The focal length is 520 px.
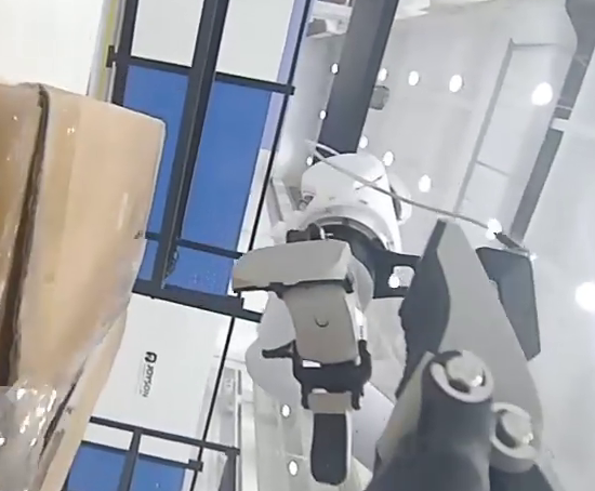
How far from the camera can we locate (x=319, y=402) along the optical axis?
0.331m

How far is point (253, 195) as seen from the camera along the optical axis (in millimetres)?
3377

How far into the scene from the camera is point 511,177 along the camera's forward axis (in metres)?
5.794

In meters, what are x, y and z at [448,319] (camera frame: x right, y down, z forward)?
(0.027, 0.013, 0.104)

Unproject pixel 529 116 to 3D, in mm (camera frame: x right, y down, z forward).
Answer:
(2307, -1309, 5667)

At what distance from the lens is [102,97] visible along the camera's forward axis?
309.7cm

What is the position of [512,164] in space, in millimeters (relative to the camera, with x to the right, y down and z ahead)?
(2173, -838, 5803)

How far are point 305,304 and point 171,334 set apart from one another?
3.366 m

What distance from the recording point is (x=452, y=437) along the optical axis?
81 millimetres

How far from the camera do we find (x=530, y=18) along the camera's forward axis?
5642 mm

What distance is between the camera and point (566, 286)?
5242mm

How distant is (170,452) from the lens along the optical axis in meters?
3.912

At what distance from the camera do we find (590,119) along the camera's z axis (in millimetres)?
5201
